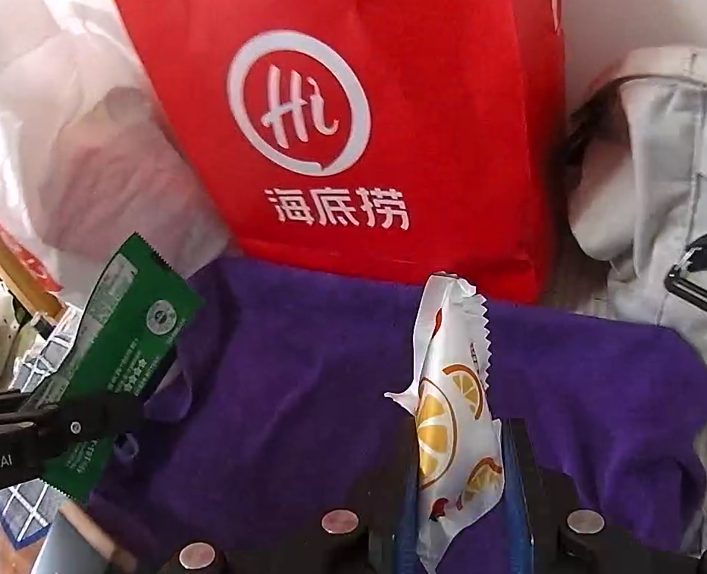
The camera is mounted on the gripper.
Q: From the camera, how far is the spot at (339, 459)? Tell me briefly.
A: Roughly 25.2 centimeters.
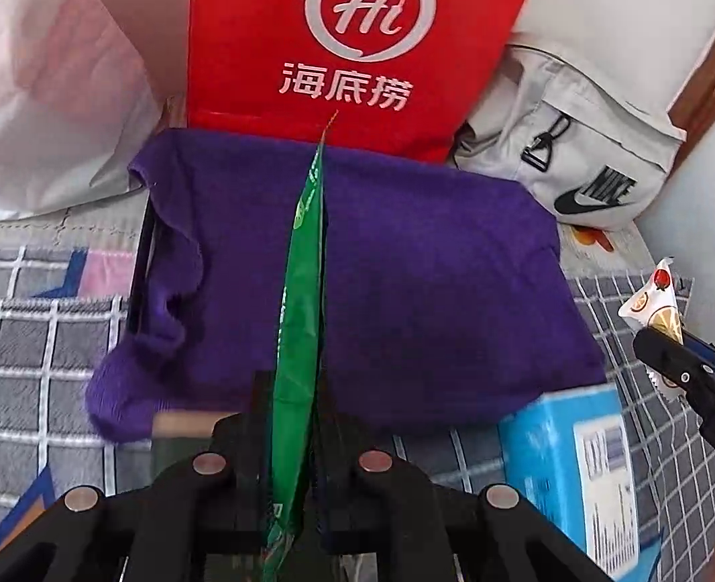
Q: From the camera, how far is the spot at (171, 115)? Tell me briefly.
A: Roughly 27.8 centimeters.
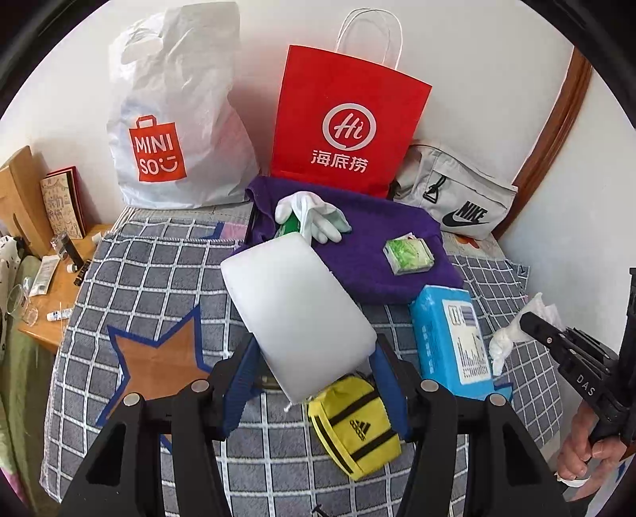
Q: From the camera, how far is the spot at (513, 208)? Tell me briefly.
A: Roughly 56.9 centimeters.
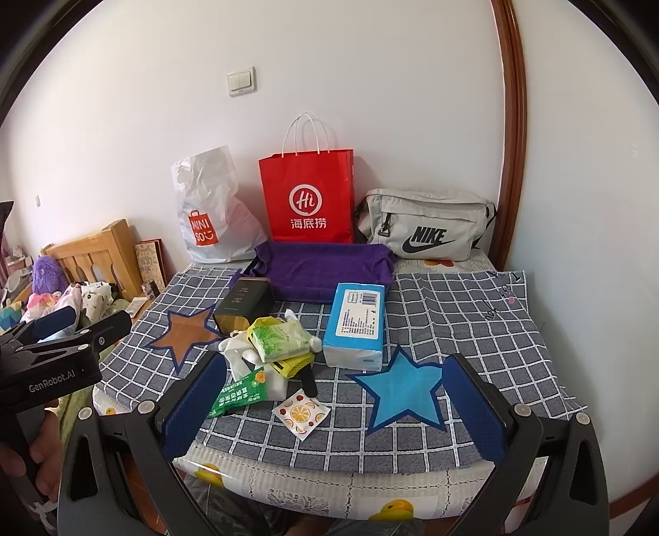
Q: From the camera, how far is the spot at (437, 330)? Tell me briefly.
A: Roughly 43.0 centimeters.
